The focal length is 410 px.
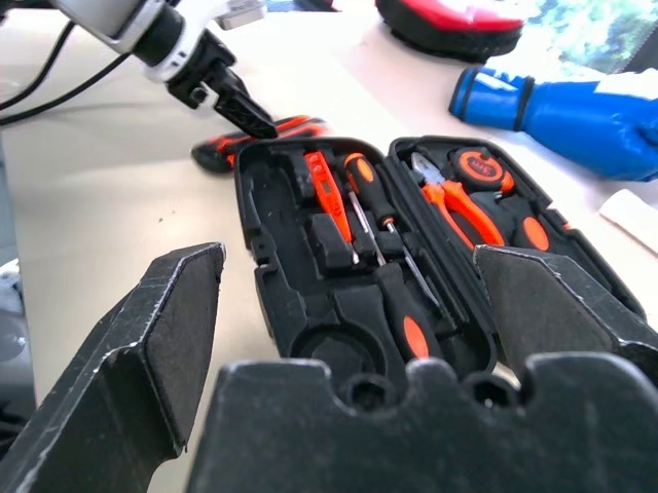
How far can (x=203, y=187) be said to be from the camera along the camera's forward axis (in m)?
0.335

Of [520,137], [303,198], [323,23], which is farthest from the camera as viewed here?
[323,23]

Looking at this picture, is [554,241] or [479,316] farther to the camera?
[554,241]

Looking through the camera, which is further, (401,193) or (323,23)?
(323,23)

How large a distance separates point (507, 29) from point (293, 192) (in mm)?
451

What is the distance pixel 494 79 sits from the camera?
1.472ft

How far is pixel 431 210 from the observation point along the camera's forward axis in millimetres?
300

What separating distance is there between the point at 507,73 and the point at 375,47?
0.680 feet

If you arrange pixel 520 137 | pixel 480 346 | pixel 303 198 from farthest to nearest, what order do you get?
pixel 520 137 > pixel 303 198 > pixel 480 346

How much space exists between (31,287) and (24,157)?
131mm

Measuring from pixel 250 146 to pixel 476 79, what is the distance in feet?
0.941

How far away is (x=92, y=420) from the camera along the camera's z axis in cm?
5.4

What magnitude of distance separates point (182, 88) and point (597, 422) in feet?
1.058

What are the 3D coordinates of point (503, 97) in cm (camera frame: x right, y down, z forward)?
(19.8, -16.3, 44.1)

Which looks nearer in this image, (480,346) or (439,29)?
(480,346)

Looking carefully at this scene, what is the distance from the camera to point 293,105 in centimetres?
43.7

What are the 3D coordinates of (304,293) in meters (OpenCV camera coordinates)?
(-0.012, 0.031, 0.259)

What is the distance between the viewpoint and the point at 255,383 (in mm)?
50

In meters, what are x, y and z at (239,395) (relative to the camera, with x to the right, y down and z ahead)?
(-0.010, 0.018, 0.049)

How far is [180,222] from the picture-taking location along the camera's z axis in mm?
304

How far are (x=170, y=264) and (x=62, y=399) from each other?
0.029 m

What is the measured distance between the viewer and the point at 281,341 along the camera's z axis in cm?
21.9

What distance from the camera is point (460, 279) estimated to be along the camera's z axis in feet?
0.862
